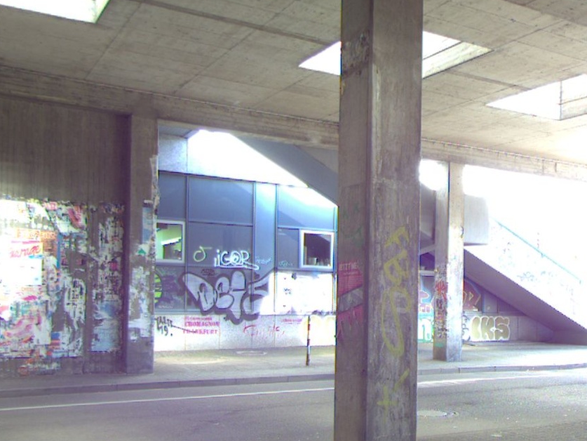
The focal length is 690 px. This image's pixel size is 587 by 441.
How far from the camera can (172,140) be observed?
55.2 feet

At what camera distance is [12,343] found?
11.9 metres

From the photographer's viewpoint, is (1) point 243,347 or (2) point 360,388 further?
(1) point 243,347

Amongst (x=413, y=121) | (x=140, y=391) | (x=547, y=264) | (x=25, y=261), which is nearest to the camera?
(x=413, y=121)

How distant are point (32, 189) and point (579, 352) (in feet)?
42.2

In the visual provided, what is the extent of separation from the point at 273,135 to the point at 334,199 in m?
8.87

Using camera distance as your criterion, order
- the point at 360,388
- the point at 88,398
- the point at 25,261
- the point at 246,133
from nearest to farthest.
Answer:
the point at 360,388, the point at 88,398, the point at 25,261, the point at 246,133

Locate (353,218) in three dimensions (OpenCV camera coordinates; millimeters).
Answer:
(465, -10, 5301)

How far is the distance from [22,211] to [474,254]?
1134 centimetres

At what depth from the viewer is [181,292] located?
657 inches

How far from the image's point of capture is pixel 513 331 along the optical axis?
21.2 meters

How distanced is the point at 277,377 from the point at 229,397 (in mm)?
2638

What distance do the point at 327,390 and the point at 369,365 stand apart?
574 mm

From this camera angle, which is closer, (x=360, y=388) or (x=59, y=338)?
(x=360, y=388)

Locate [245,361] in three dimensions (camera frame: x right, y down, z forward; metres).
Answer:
(-0.95, 2.72, 13.83)

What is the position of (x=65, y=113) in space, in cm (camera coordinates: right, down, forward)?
(-387, -173, 1259)

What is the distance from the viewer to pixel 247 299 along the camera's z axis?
57.1 feet

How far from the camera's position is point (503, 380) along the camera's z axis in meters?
11.5

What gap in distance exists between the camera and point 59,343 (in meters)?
12.2

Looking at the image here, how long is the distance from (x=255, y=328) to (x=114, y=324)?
17.6 ft

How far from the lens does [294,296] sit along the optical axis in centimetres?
1794

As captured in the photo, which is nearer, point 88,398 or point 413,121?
point 413,121

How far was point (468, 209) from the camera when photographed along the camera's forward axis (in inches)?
661
